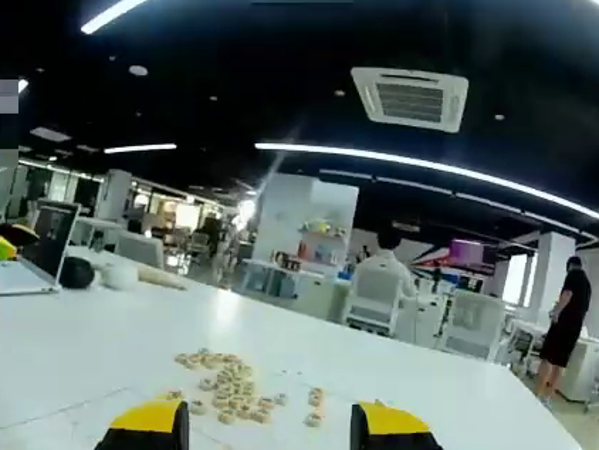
What is the distance between the camera and the spot at (198, 40)? Reply in plain English.
The depth at the spot at (198, 40) is 2.43 metres.
What is the distance between the camera and the spot at (382, 102)? Reply in plain English.
The depth at the spot at (382, 102) is 2.80 metres.
What is the distance between the camera and the spot at (276, 232)? Reply in plain English.
The depth at the spot at (276, 232) is 4.85 metres.
What is the distance between the camera and the spot at (240, 243)? Reply in plain English.
The depth at the spot at (240, 243) is 4.79 metres.
What is the distance between the camera and the spot at (230, 183)? Reply in plain English.
The depth at the spot at (230, 183) is 5.03 metres.
